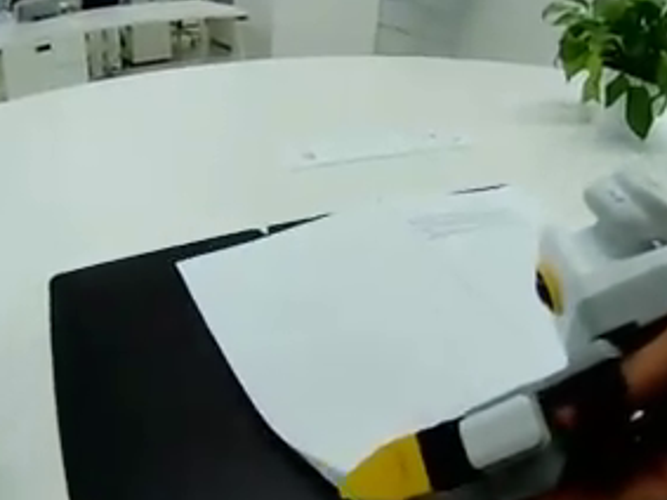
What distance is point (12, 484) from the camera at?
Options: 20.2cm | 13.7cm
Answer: 20.2cm
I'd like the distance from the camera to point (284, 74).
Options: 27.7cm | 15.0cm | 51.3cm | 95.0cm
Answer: 95.0cm
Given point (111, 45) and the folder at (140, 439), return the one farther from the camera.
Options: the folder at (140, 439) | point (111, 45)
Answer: point (111, 45)
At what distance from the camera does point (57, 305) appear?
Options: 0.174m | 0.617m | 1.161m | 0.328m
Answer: 0.328m
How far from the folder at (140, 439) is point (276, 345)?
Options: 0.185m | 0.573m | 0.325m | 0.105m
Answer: 0.105m
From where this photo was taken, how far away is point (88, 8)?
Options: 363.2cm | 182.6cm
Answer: 363.2cm
